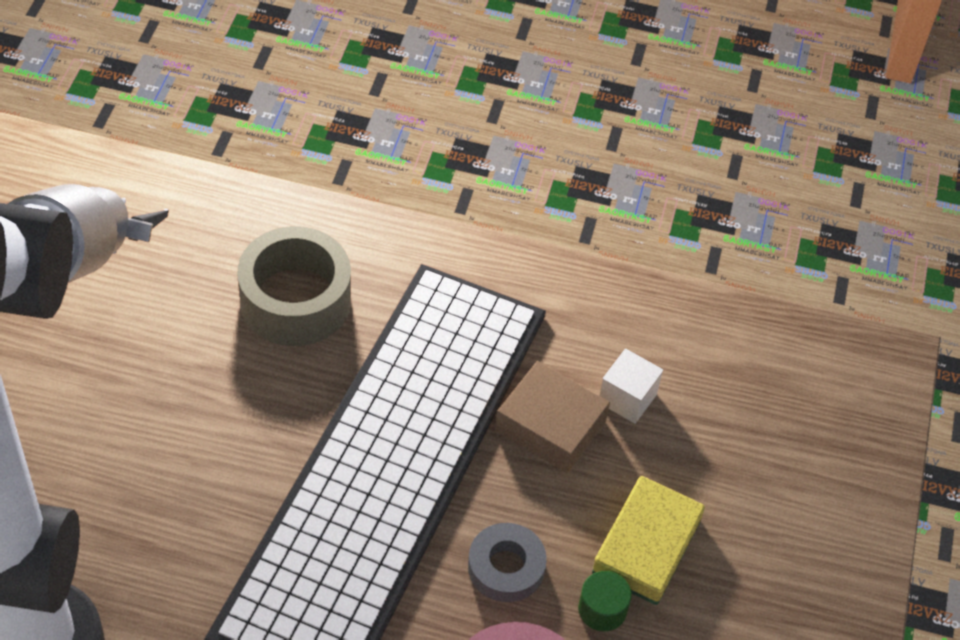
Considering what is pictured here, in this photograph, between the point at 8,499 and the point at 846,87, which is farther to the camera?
the point at 846,87

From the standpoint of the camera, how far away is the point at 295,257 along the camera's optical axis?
1647 millimetres

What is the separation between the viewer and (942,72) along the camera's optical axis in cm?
283.6

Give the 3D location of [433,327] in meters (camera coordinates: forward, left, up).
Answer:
(1.610, 0.043, -0.007)

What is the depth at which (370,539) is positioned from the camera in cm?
147.9

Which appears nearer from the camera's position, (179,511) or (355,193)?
(179,511)

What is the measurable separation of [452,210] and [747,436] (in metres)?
1.098

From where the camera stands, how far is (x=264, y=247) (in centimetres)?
161.5

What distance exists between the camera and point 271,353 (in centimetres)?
160.3

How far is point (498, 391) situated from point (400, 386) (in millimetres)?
89

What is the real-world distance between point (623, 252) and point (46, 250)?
148.4 centimetres

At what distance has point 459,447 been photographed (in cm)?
153.5

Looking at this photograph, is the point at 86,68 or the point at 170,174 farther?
the point at 86,68

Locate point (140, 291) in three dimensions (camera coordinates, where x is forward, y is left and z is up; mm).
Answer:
(1636, 322, 27)

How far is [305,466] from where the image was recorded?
1.518 meters

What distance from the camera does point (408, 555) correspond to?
147.2 cm

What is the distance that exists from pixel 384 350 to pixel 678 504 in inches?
12.04
